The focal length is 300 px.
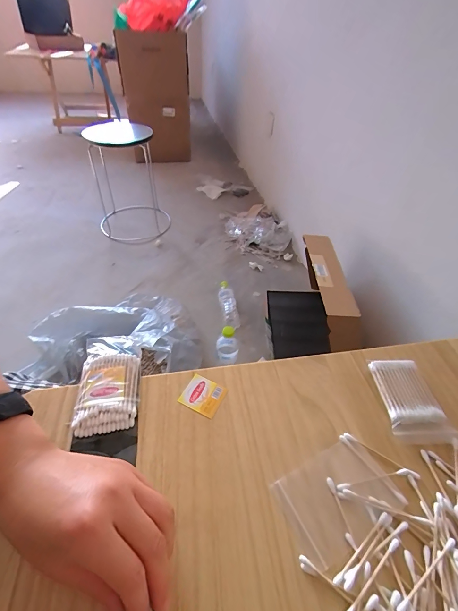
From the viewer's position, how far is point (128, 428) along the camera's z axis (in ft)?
0.981

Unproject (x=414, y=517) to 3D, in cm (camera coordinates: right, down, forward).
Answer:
(15.4, 17.6, 24.6)

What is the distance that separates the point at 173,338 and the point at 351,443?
0.578 meters

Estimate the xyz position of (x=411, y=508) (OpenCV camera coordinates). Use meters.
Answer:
(0.157, 0.175, 0.255)

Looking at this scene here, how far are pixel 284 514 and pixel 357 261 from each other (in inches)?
40.10

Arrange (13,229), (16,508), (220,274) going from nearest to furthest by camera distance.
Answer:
(16,508)
(220,274)
(13,229)

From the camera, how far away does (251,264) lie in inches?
51.89

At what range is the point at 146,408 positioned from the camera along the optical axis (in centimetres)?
31.6

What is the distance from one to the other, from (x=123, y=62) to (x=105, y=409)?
2.414 meters

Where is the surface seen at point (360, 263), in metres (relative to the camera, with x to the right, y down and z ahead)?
(0.486, -0.155, 1.100)

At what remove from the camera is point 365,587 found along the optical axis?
0.217m

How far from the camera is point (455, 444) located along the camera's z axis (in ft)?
0.953

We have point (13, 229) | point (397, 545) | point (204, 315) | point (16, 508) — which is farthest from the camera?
point (13, 229)

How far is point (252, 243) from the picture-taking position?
4.692ft

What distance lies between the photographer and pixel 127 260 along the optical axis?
54.57 inches

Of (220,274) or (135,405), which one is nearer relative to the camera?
(135,405)

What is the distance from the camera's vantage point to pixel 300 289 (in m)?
1.102

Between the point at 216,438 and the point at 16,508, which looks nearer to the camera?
the point at 16,508

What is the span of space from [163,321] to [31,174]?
1888mm

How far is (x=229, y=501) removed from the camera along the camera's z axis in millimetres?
260

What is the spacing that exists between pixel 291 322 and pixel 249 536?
0.788 metres

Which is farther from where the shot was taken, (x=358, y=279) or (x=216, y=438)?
(x=358, y=279)

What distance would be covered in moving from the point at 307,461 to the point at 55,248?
1.604 meters
